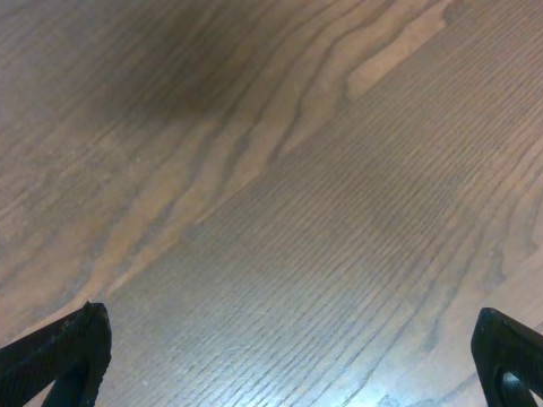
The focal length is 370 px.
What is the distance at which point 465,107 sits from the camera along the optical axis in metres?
0.277

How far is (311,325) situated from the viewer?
259mm

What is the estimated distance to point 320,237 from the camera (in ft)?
0.867

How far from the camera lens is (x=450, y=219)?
27.0cm

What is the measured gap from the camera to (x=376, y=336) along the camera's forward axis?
0.261 metres

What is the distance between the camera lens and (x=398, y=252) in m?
0.266

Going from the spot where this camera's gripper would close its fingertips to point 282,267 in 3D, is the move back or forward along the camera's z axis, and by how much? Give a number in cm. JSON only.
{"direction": "forward", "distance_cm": 16.7}

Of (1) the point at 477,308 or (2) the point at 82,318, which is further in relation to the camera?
(1) the point at 477,308

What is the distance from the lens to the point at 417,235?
10.55 inches

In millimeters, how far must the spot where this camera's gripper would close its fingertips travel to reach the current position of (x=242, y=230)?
170

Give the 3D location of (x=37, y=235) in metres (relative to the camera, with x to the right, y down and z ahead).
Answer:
(-0.158, 0.022, 0.256)

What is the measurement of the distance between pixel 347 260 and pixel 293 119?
0.111m

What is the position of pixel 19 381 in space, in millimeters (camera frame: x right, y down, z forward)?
(-45, 32, 67)

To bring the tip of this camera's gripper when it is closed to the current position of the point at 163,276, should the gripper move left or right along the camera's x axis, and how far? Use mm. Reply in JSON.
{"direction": "left", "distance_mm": 79}

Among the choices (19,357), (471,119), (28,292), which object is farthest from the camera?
(471,119)

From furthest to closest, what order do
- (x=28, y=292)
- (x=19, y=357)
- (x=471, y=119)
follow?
(x=471, y=119)
(x=28, y=292)
(x=19, y=357)

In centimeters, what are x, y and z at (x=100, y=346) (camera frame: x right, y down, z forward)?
(-4.3, 3.6, 9.3)

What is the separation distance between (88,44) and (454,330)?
13.28 inches

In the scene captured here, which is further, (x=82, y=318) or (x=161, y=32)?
(x=161, y=32)

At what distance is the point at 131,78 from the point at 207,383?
0.221 m

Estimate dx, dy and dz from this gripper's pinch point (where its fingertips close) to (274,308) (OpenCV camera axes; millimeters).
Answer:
(-3, 39, 164)

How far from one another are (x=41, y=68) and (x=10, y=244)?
124mm

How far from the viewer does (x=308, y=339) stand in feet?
0.848

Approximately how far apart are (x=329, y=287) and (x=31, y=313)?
0.203m

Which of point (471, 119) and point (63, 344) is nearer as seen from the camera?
point (63, 344)

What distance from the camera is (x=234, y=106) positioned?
0.269 metres

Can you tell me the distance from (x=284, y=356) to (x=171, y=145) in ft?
0.555
